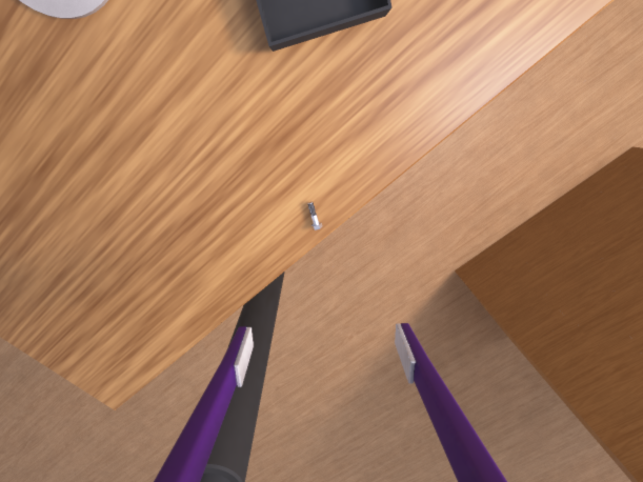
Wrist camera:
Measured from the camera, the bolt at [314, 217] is 31.0 centimetres away.
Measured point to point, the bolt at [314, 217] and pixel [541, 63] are 114.5 centimetres apart.
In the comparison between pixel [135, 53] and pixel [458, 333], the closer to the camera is pixel [135, 53].
